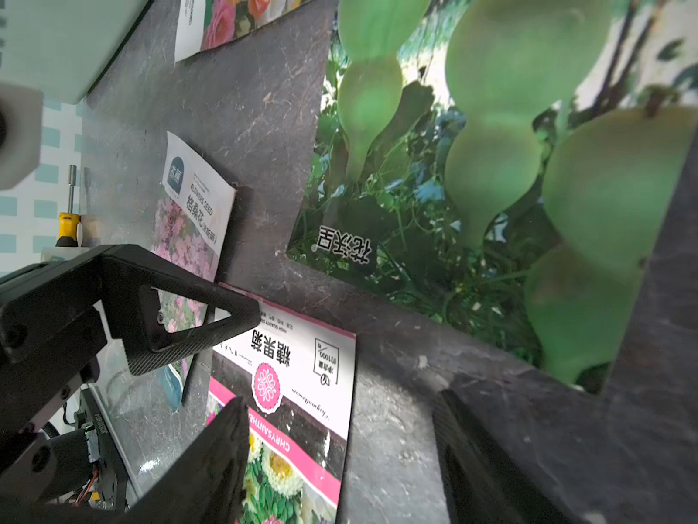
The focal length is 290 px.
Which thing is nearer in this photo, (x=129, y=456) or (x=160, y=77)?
(x=160, y=77)

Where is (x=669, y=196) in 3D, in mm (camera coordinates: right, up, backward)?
(71, 14, -67)

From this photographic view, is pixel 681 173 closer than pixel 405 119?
Yes

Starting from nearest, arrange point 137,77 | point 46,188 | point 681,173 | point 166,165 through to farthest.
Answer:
point 681,173, point 166,165, point 137,77, point 46,188

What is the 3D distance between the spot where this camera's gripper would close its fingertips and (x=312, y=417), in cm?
4.8

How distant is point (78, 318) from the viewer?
14.1 centimetres

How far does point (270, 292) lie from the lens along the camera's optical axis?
6.19 inches

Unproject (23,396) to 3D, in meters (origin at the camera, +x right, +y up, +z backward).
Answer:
(-0.129, -0.050, -0.113)

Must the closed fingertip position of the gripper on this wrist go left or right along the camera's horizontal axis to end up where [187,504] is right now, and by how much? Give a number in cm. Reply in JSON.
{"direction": "left", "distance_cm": 3.1}

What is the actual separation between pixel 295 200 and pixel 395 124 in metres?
0.060

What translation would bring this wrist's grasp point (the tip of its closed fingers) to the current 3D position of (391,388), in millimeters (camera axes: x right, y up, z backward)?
(18, 4, -16)

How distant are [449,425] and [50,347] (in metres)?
0.165

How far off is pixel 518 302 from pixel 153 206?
30.0 centimetres

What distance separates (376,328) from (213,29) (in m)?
0.213

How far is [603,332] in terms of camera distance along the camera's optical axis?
7.4 centimetres

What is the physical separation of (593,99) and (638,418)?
0.072m

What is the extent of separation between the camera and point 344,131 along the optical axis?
0.124 metres

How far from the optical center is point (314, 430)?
13.7 centimetres

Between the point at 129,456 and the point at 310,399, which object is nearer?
the point at 310,399

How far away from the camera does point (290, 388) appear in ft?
0.482

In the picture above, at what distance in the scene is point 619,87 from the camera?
0.071m

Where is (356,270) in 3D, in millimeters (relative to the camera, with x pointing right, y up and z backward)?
(3, -3, -119)

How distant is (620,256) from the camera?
7.2cm

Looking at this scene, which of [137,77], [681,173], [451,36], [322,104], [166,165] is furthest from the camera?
[137,77]

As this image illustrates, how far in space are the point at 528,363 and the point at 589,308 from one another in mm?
20

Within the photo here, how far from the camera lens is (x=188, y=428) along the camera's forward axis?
22.2 centimetres

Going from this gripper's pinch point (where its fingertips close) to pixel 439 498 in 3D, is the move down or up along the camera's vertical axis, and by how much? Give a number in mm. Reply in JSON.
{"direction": "down", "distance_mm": 26}
